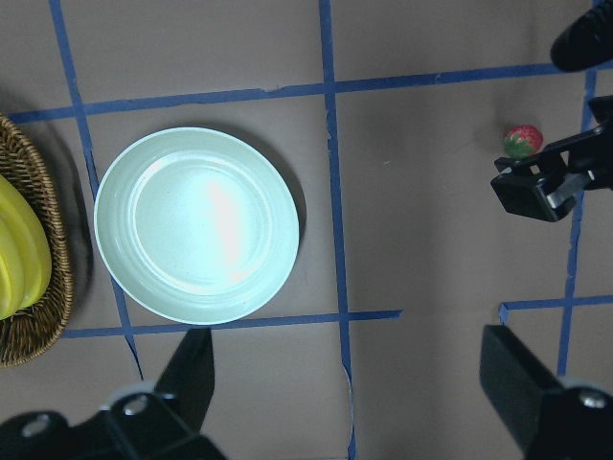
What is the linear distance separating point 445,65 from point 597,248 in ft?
0.803

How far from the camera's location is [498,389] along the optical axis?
0.432ft

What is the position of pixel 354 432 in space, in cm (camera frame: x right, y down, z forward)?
(4.9, 24.2, 53.0)

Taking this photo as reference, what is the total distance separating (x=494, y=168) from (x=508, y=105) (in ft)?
0.192

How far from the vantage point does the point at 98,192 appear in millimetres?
419

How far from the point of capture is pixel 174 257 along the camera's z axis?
18.07 inches

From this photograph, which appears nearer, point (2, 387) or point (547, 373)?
point (547, 373)

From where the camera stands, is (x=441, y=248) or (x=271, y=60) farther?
(x=441, y=248)

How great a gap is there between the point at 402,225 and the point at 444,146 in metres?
0.087

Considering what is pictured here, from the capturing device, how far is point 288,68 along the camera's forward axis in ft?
1.347

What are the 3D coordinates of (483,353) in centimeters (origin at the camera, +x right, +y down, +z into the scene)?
(5.5, 4.0, 14.5)

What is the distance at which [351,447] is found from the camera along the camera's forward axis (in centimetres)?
53.7

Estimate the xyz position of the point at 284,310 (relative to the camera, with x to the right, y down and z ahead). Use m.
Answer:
(-0.031, 0.089, 0.484)

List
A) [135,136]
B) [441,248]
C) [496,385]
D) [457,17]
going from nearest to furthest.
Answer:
1. [496,385]
2. [457,17]
3. [135,136]
4. [441,248]

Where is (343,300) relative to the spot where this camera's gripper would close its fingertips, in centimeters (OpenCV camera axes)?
(2.0, 3.8, 32.0)

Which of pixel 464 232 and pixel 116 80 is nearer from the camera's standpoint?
pixel 116 80

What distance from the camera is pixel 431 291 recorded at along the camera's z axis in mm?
474

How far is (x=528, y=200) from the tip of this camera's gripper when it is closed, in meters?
0.192

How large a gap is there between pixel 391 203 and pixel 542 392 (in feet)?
1.134

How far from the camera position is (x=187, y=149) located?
1.377 ft

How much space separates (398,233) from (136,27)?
31.3 centimetres

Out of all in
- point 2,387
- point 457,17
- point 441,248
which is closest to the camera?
point 457,17

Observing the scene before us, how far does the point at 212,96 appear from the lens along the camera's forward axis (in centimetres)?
41.9

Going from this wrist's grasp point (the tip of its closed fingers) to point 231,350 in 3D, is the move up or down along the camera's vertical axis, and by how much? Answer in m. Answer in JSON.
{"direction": "down", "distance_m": 0.097}

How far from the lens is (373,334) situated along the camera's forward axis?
1.610 ft

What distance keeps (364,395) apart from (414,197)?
23.7 cm

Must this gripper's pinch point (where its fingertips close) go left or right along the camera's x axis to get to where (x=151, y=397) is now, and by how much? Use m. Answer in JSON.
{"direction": "left", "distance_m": 0.049}
